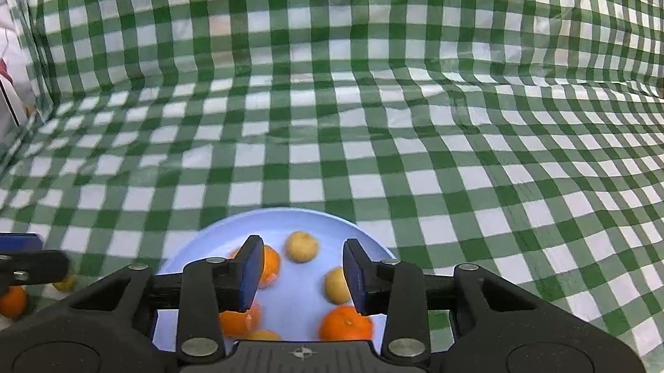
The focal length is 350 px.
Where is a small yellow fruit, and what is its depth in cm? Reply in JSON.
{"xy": [302, 245], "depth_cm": 27.4}
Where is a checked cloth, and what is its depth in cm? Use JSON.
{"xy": [423, 47], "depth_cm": 52.3}
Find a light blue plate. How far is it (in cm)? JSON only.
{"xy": [295, 304], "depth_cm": 25.3}
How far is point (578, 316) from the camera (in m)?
0.213
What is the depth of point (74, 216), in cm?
32.6
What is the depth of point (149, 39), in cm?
49.7
